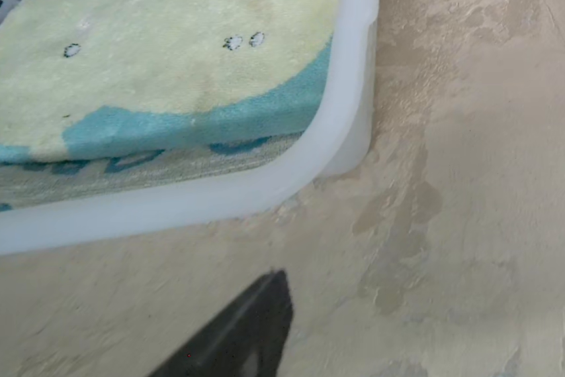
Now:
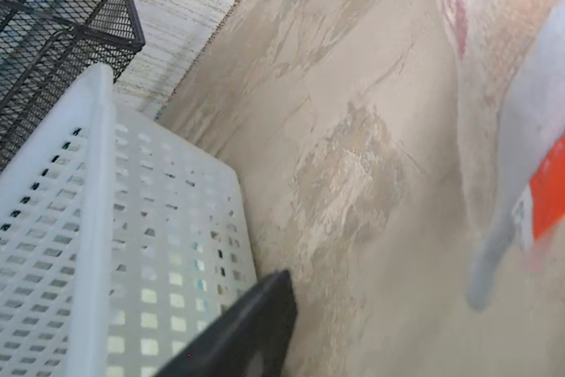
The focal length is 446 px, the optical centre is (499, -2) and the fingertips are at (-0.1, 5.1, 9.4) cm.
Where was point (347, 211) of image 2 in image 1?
[475, 9]
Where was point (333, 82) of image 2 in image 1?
out of view
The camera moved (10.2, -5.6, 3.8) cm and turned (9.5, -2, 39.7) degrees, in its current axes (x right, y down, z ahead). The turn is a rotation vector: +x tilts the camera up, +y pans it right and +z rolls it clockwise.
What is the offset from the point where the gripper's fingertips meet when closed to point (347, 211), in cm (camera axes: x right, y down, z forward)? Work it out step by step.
Same point in image 1: (475, 9)
Lens distortion: small
Without the rotation = (475, 9) rotated by (-9.5, 2, -39.7) degrees = (527, 86)
Disparity in x = 527 - 347 = 180 px
Pixels from centre = 527 - 499 = 28 px
Depth = (focal length × move right - pixels from centre × move ahead) / disparity = (446 × 10.2 - 28 × 3.8) / 180 = (4549.2 - 106.4) / 180 = 4442.8 / 180 = 24.7 cm
Right of the camera ≈ -8.4 cm
Down from the camera ≈ 11.0 cm
Offset = (right, down, depth) - fingertips = (-8.4, 11.0, 24.7) - (-0.1, 5.1, 9.4) = (-8.3, 5.9, 15.3) cm
Between the fingers? no
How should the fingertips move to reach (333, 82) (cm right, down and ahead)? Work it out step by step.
Same point in image 1: out of view, so can't triangulate
Estimated depth ≈ 30.4 cm
Right of the camera ≈ -11.3 cm
Down from the camera ≈ 5.3 cm
Offset = (right, down, depth) - fingertips = (-11.3, 5.3, 30.4) - (-0.1, 5.1, 9.4) = (-11.2, 0.2, 21.0) cm
Between the fingers? no
